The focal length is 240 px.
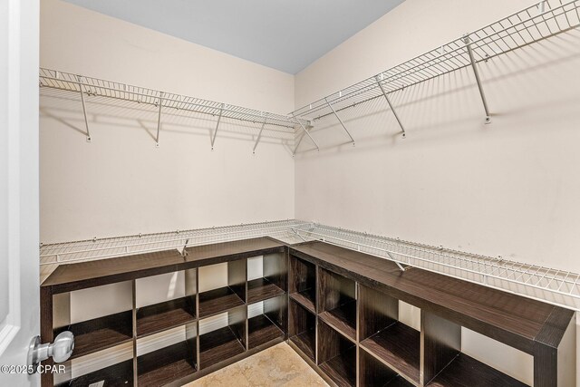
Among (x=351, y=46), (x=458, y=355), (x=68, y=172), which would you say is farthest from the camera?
(x=351, y=46)

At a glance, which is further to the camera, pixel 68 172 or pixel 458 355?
pixel 68 172

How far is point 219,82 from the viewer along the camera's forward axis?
6.83ft

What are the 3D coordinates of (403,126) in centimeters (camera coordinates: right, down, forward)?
(73, -43, 156)

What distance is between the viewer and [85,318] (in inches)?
61.3

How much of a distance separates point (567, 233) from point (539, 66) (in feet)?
2.35

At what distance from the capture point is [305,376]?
1557 mm

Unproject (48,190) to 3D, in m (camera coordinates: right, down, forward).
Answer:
(-1.45, -0.02, 1.46)

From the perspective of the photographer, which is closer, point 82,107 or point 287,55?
point 82,107

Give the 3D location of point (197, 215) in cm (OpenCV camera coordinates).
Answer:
(-75, 18, 197)

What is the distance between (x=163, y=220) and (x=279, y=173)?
1.12 meters

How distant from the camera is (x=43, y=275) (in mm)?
1417

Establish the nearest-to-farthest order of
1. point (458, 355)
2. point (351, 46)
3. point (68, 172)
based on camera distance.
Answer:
point (458, 355) → point (68, 172) → point (351, 46)

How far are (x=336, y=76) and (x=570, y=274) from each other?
6.05ft

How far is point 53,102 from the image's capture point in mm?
1490

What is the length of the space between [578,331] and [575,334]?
0.8 inches

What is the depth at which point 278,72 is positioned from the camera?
2.43 meters

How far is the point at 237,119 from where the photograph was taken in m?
2.17

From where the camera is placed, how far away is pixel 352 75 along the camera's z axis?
1903mm

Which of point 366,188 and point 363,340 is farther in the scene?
point 366,188

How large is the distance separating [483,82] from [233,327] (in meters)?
2.28

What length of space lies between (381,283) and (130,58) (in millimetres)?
2154
